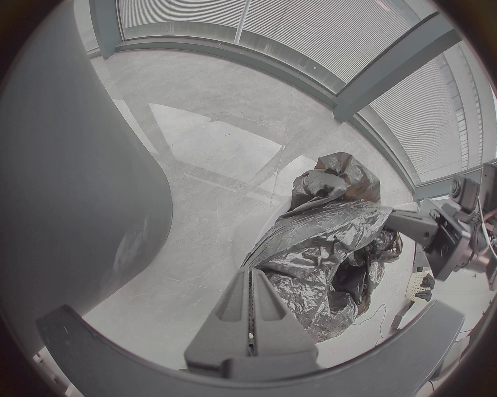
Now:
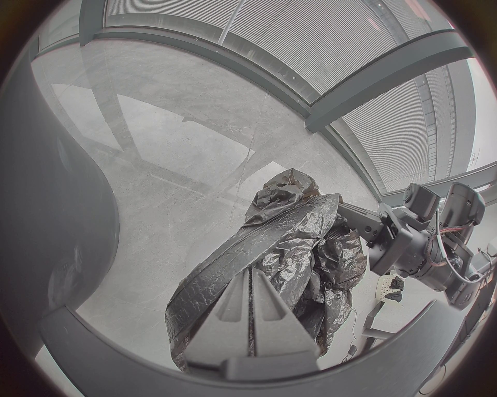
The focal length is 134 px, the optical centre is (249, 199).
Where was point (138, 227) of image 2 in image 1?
[190, 211]
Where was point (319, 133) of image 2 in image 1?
[348, 122]
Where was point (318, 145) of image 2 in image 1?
[348, 134]
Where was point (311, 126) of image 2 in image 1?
[339, 116]
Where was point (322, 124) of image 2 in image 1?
[350, 113]
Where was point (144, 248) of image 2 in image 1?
[194, 229]
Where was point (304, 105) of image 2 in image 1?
[330, 95]
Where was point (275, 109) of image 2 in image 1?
[303, 102]
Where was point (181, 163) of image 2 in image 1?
[225, 155]
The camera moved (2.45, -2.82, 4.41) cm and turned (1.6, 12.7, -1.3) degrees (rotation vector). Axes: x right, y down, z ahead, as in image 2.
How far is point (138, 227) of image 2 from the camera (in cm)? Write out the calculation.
In image 1: (190, 211)
Lens distortion: too large to triangulate
Depth ≈ 24.8 cm
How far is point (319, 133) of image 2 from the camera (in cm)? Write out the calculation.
In image 1: (348, 122)
Lens distortion: too large to triangulate
Depth ≈ 72.9 cm
